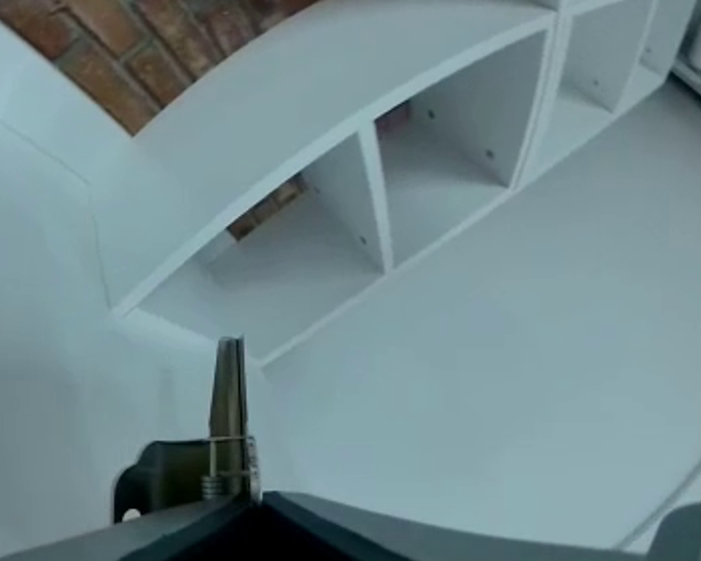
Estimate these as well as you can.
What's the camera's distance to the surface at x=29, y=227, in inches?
Roughly 6.0 inches.
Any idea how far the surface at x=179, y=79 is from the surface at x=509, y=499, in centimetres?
Roughly 97.3 centimetres.
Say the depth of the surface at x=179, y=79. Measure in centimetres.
Roughly 36.2 centimetres.
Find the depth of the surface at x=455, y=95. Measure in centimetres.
Roughly 45.6 centimetres.
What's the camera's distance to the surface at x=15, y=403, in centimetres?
Roughly 7.8 centimetres.
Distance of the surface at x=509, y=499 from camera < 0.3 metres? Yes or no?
No.
